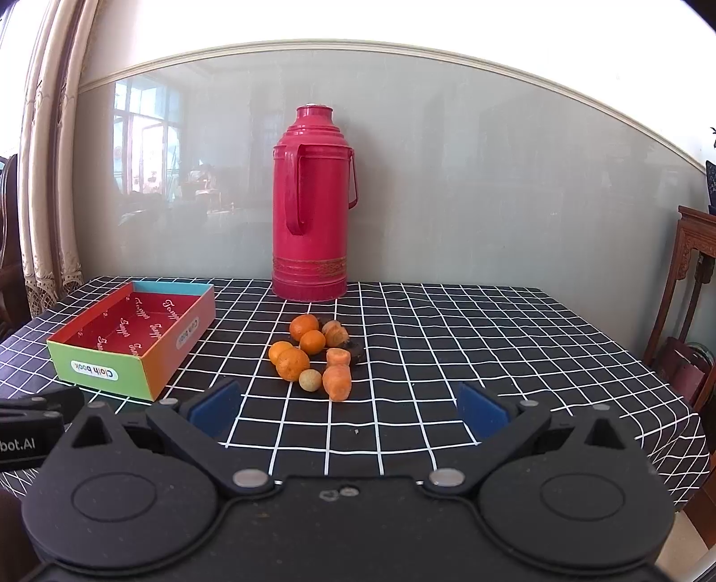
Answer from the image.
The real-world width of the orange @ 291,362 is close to 4cm.
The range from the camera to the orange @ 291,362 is 35cm.
